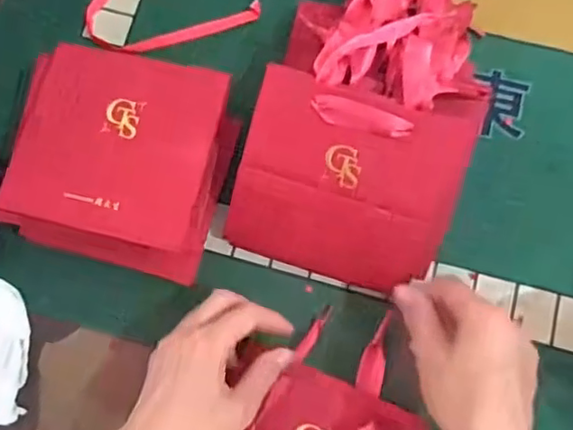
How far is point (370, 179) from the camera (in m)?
0.419
